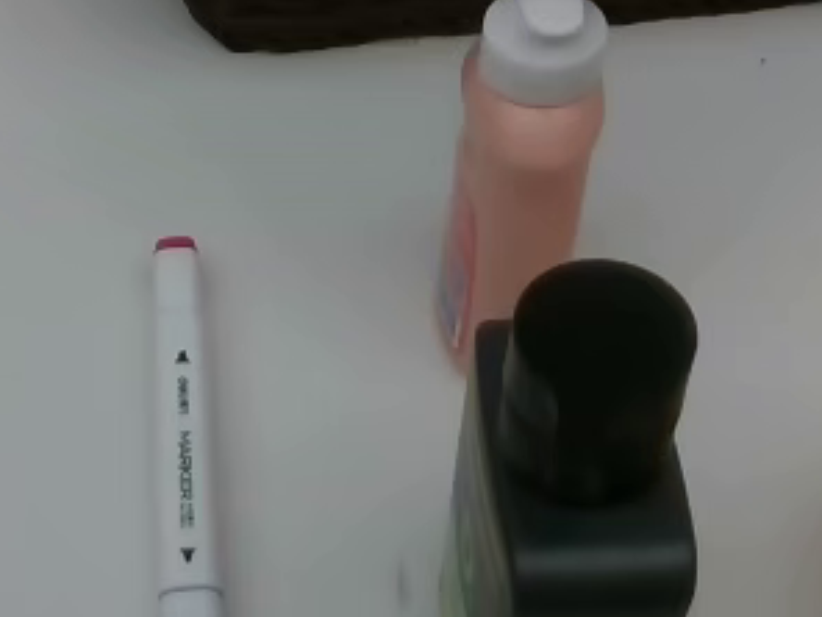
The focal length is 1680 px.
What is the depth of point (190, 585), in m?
0.400
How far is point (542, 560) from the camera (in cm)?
30.2
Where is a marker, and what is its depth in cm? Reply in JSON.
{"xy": [184, 493], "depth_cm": 41.6}
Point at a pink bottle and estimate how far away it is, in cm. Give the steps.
Location: (526, 165)
Endpoints: (457, 163), (584, 178)
Apparent size = √((584 - 457)² + (178 - 163)²) = 128 px
True size ≈ 3.1 cm
Depth = focal length × true size / apparent size = 1680 × 3.1 / 128 = 40.7 cm
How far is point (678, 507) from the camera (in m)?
0.305
